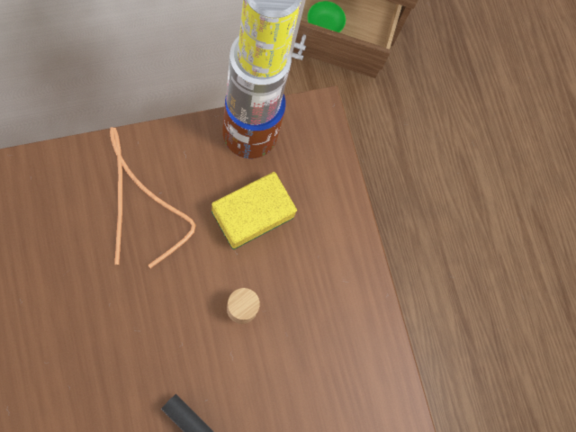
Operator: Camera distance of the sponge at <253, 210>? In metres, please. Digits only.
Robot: 1.005
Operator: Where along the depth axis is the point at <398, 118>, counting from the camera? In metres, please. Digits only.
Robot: 1.998
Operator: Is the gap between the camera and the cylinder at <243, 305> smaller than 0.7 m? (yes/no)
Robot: no
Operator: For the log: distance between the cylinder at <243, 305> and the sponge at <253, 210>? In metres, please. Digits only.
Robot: 0.121
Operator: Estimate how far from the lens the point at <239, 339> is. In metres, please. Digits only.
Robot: 0.999
